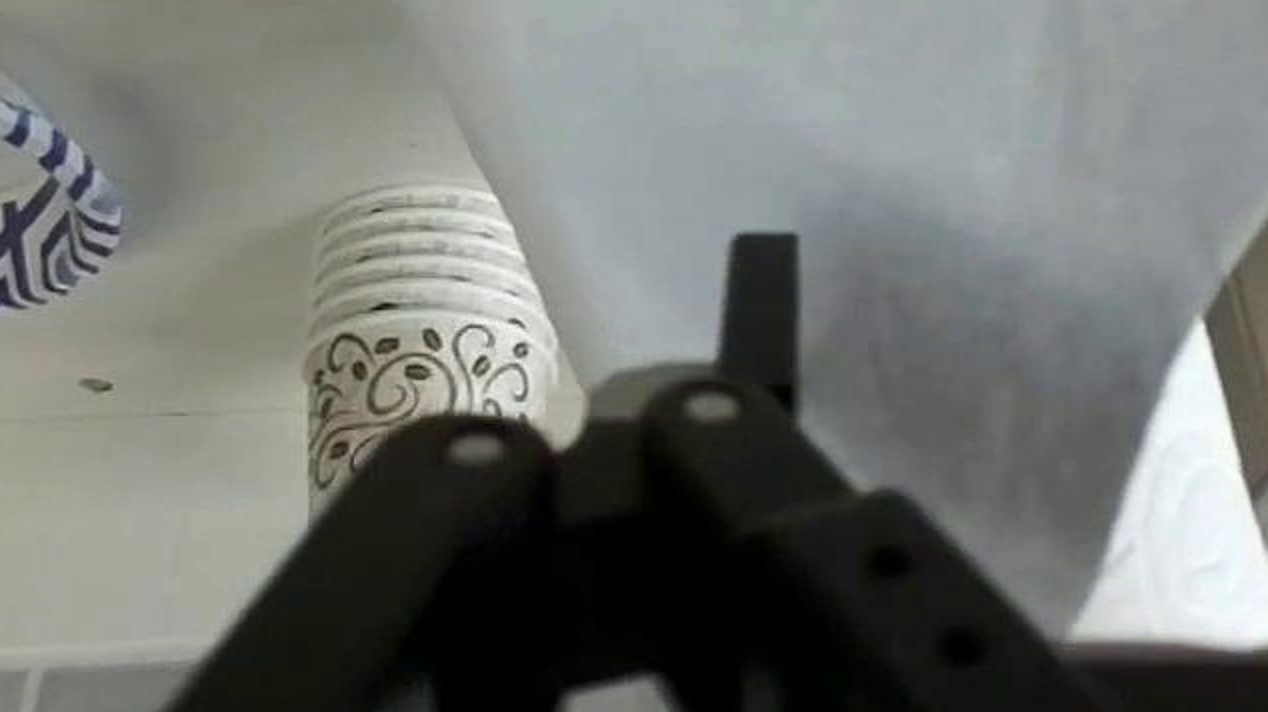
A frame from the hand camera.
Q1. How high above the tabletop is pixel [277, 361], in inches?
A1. 0.0

